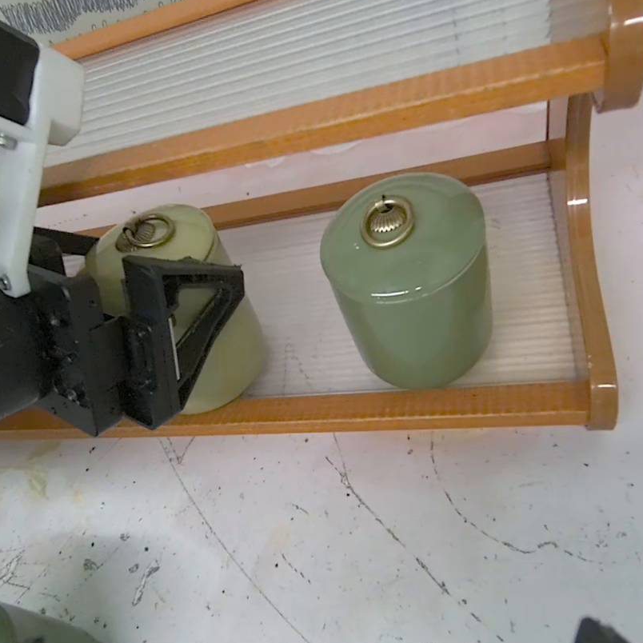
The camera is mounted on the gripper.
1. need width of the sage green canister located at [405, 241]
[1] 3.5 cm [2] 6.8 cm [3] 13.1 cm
2
